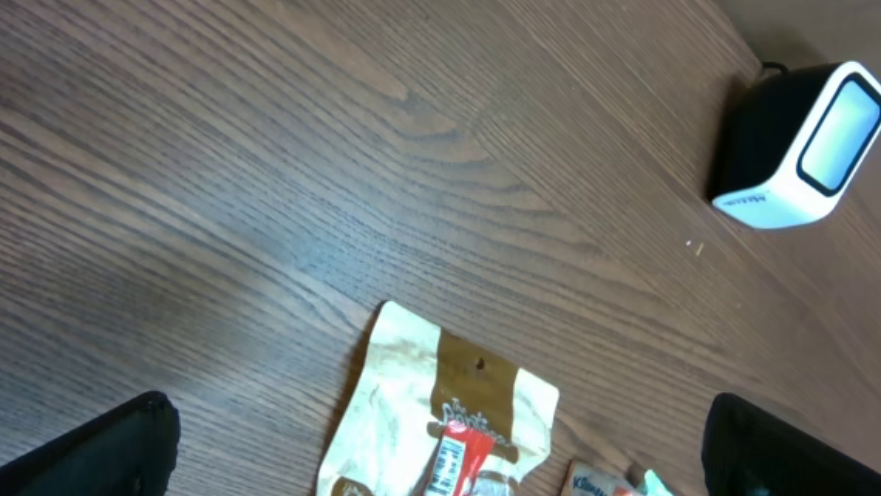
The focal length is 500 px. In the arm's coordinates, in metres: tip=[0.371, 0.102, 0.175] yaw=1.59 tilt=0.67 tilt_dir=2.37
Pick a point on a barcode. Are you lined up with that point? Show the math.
Barcode: at (444, 476)
Spot straight below the gripper: (256, 306)
Gap right in the image ≈ 0.091 m
Gap up in the image ≈ -0.093 m
Image right, in the arm's axes = (cos(yaw), sin(yaw)) = (cos(1.59), sin(1.59)) = (-0.019, 1.000)
Image up, in the arm's axes = (-sin(yaw), cos(yaw)) = (-1.000, -0.019)
Move = gap right × image right + gap up × image up = 0.091 × (-0.019, 1.000) + (-0.093) × (-1.000, -0.019) = (0.091, 0.093) m
Goal = tip + move = (0.371, 0.102) + (0.091, 0.093) = (0.462, 0.195) m
Length of the move = √(0.091² + 0.093²) = 0.130 m
Lined up (within 0.02 m)? 0.130 ≥ 0.02, so no
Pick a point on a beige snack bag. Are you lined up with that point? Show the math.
Beige snack bag: at (435, 380)
Spot straight below the gripper: (256, 306)
Gap right in the image ≈ 0.094 m
Gap up in the image ≈ -0.045 m
Image right, in the arm's axes = (cos(yaw), sin(yaw)) = (cos(1.59), sin(1.59)) = (-0.019, 1.000)
Image up, in the arm's axes = (-sin(yaw), cos(yaw)) = (-1.000, -0.019)
Move = gap right × image right + gap up × image up = 0.094 × (-0.019, 1.000) + (-0.045) × (-1.000, -0.019) = (0.043, 0.095) m
Goal = tip + move = (0.371, 0.102) + (0.043, 0.095) = (0.414, 0.197) m
Length of the move = √(0.043² + 0.095²) = 0.104 m
Lined up (within 0.02 m)? 0.104 ≥ 0.02, so no
